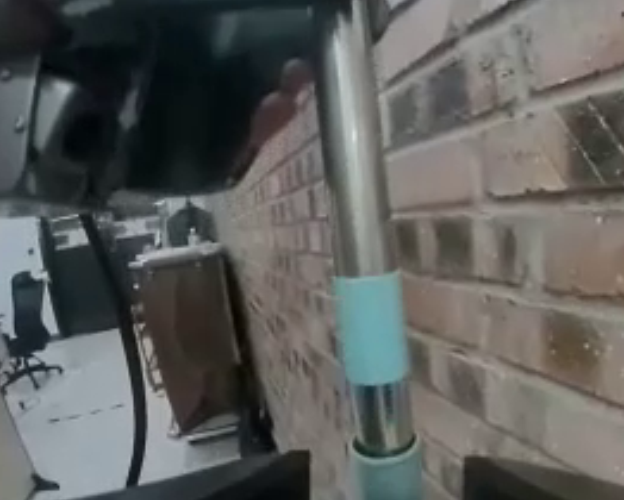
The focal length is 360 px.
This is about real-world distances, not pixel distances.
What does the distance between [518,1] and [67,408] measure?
366.6 cm

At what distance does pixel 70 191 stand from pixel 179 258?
181.0 cm

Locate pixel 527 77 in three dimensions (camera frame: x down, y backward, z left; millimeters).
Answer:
(-107, -181, -124)

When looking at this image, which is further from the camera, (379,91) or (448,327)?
(379,91)

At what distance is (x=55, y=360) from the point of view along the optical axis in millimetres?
3830

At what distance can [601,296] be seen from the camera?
153mm

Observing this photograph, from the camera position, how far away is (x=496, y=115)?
0.210 meters

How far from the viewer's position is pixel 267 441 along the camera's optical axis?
68.66 inches

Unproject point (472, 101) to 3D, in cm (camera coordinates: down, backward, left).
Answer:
(-10.8, -22.9, -10.9)

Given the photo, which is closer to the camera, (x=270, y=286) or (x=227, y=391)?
(x=270, y=286)

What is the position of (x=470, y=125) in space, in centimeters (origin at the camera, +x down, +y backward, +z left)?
(-9.2, -23.4, -11.0)

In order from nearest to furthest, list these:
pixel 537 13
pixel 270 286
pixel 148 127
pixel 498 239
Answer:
1. pixel 148 127
2. pixel 537 13
3. pixel 498 239
4. pixel 270 286

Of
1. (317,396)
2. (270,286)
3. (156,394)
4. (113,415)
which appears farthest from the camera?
(156,394)

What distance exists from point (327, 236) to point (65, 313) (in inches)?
202.13

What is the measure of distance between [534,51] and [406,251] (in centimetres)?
21.1

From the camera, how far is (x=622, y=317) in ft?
0.462

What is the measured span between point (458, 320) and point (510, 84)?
18.5cm

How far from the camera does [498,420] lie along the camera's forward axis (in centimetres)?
23.8

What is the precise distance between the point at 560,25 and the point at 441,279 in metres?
0.209

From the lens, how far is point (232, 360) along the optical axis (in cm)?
192.4

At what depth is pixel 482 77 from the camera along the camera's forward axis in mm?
215

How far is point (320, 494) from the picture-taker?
0.965 meters

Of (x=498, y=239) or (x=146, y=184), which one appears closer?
(x=146, y=184)
